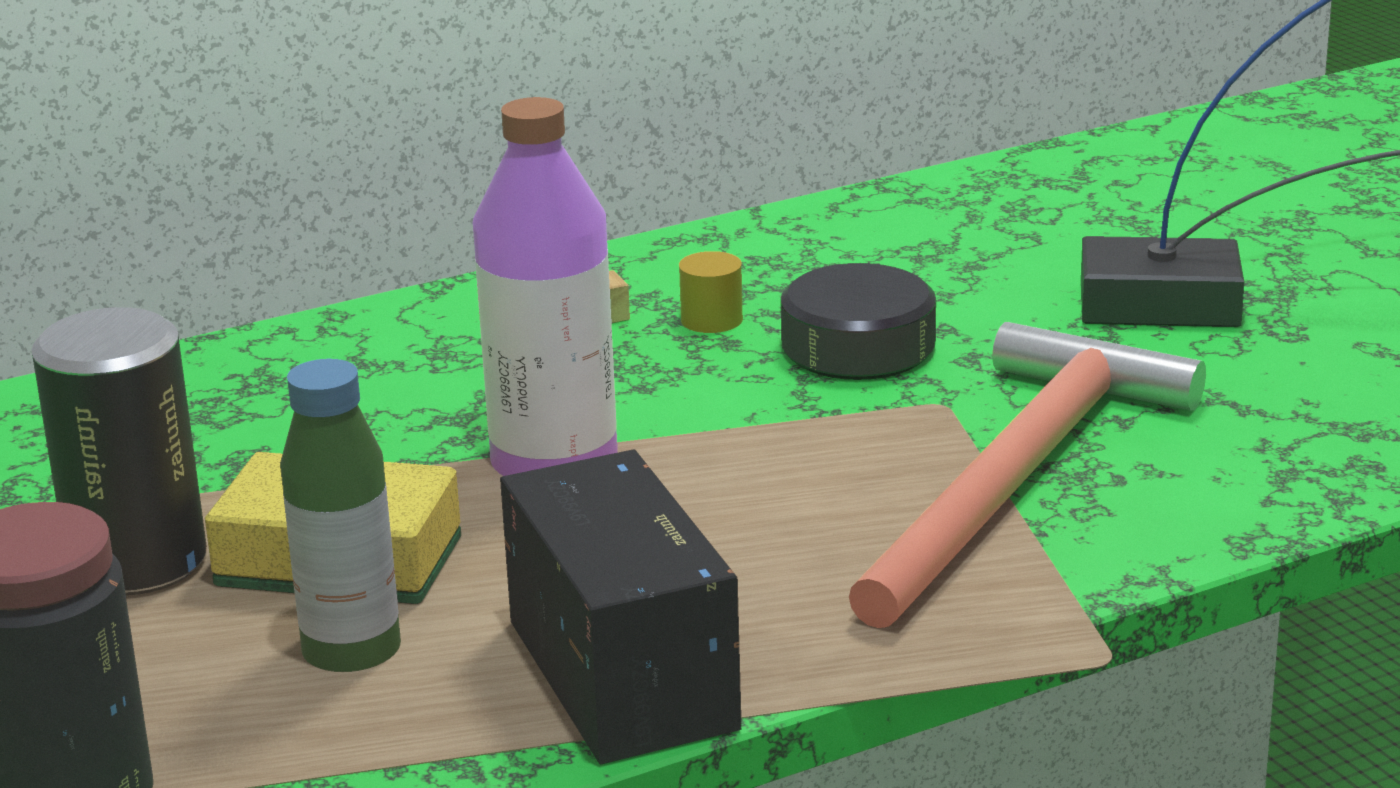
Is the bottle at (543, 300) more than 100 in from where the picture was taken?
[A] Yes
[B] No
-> B
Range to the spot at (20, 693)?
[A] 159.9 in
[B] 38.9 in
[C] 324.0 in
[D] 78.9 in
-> B
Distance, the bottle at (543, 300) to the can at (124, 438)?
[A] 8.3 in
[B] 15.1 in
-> A
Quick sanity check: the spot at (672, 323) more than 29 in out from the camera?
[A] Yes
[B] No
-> A
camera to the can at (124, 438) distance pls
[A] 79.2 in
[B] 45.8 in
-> B
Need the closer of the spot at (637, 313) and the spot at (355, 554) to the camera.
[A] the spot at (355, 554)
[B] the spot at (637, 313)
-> A
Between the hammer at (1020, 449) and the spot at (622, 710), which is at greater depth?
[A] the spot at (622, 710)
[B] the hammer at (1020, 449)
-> B
